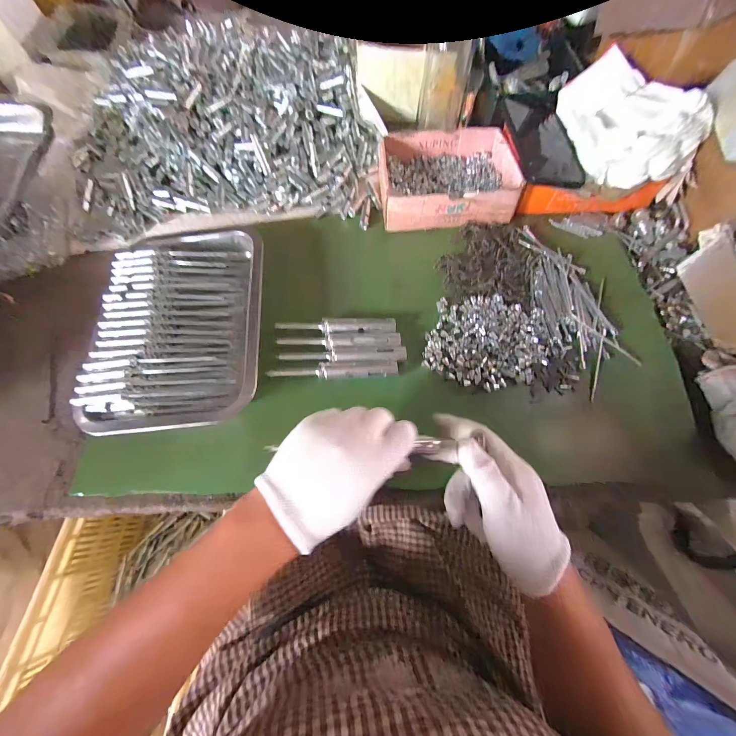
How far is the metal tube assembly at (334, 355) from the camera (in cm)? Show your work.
Opposite edges: (278, 354), (407, 353)
Physical span ≈ 14.6 cm
Span in pixels = √((407 − 278)² + (354 − 353)²) = 129 px
Focal length ≈ 310 px
Distance = focal length × physical span / span in pixels = 310 × 14.6 / 129 = 35.1 cm
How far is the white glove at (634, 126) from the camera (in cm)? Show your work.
Opposite edges: (559, 92), (691, 161)
Physical span ≈ 18.2 cm
Span in pixels = √((691 − 559)² + (161 − 92)²) = 149 px
Distance = focal length × physical span / span in pixels = 310 × 18.2 / 149 = 37.9 cm
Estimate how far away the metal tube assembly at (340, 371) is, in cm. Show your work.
Opposite edges: (266, 373), (398, 369)
Physical span ≈ 14.8 cm
Span in pixels = √((398 − 266)² + (373 − 369)²) = 132 px
Distance = focal length × physical span / span in pixels = 310 × 14.8 / 132 = 34.8 cm
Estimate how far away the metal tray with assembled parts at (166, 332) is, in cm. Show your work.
Opposite edges: (167, 236), (167, 429)
Physical span ≈ 22.8 cm
Span in pixels = 429 − 236 = 193 px
Distance = focal length × physical span / span in pixels = 310 × 22.8 / 193 = 36.6 cm
